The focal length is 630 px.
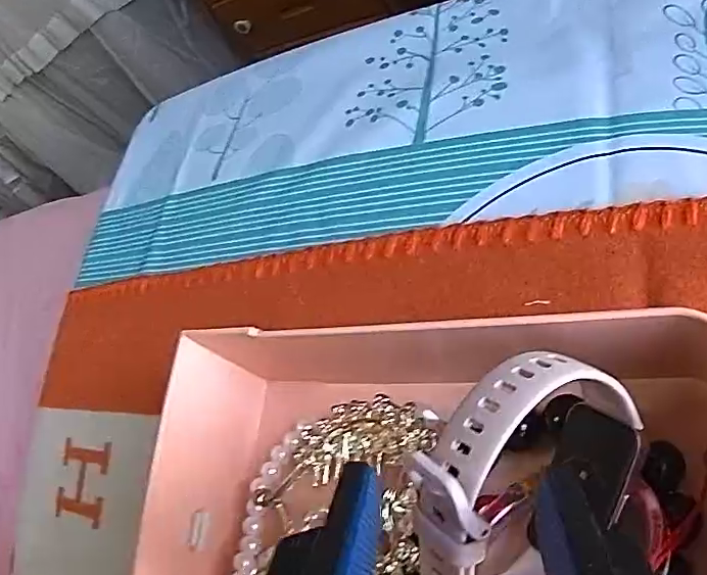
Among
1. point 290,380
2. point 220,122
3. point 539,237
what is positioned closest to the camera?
point 539,237

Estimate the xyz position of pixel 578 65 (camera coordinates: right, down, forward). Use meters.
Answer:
(0.093, -0.097, 0.245)

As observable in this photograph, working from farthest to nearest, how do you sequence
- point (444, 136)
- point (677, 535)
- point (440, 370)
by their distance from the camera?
point (444, 136)
point (440, 370)
point (677, 535)

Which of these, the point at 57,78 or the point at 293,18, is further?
the point at 57,78

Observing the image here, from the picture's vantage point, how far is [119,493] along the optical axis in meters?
0.277

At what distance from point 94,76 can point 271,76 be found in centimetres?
108.8

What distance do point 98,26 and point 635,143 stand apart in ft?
3.898

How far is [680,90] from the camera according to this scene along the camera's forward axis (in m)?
0.213

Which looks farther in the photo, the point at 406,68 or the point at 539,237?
the point at 406,68

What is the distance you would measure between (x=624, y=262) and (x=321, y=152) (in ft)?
0.536

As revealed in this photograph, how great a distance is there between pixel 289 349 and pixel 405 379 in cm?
4.0

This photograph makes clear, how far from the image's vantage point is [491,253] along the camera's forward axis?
222 millimetres

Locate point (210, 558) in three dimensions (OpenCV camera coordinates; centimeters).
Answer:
(-5.5, 9.7, 21.0)

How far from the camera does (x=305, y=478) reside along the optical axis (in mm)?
211

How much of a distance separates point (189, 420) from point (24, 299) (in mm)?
617

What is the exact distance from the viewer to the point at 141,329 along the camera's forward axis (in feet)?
1.043

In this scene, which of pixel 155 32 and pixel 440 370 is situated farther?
pixel 155 32

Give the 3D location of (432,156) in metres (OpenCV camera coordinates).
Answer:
(0.033, -0.056, 0.264)

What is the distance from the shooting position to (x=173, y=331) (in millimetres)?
301

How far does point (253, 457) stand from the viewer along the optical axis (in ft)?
0.777

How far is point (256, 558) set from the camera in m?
0.207

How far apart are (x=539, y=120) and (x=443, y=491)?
175 mm

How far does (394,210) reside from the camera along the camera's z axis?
261 millimetres
